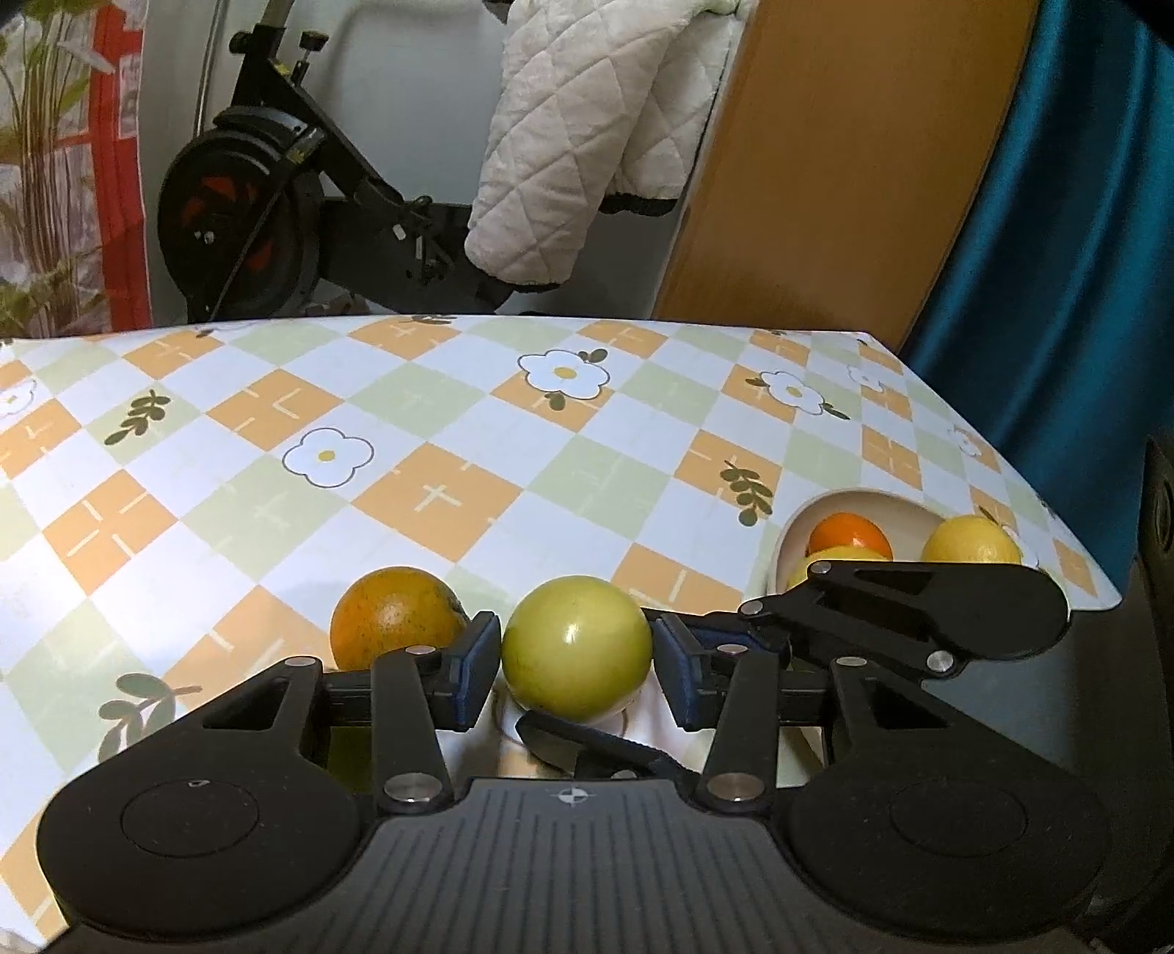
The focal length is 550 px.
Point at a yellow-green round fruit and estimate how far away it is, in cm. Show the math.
Position in the image: (575, 646)
Edge pixels: (558, 716), (598, 578)
Size in pixels = √((598 − 558)² + (716 − 578)²) = 144 px
Real size ≈ 4.1 cm
Distance from the camera = focal length × real size ÷ size in pixels = 550 × 4.1 ÷ 144 = 15.7 cm
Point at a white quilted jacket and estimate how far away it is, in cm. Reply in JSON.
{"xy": [588, 139], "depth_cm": 58.4}
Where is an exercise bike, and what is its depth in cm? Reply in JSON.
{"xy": [279, 220], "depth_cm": 85.8}
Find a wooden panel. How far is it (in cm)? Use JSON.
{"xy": [837, 161], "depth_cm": 46.5}
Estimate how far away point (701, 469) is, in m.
0.295
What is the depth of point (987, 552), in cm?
20.8
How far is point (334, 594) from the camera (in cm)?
18.9
